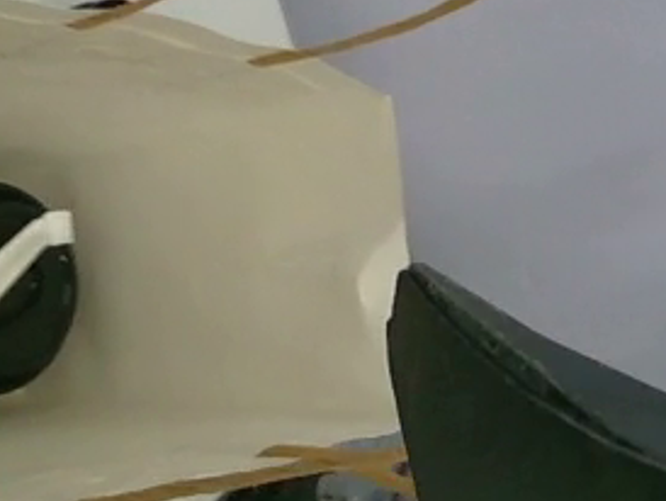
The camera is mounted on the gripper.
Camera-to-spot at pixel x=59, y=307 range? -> Approximately 39.6 centimetres
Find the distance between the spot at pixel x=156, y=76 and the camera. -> Approximately 30.0 centimetres
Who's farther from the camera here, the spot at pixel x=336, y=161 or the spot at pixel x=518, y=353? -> The spot at pixel x=336, y=161
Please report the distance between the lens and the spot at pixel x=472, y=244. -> Approximately 85.9 centimetres
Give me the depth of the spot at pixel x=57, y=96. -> Approximately 30.9 centimetres
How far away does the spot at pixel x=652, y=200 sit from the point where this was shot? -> Approximately 77.4 centimetres
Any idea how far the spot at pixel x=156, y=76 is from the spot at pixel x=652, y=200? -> Approximately 55.7 centimetres
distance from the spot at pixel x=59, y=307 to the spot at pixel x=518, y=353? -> Approximately 31.9 centimetres
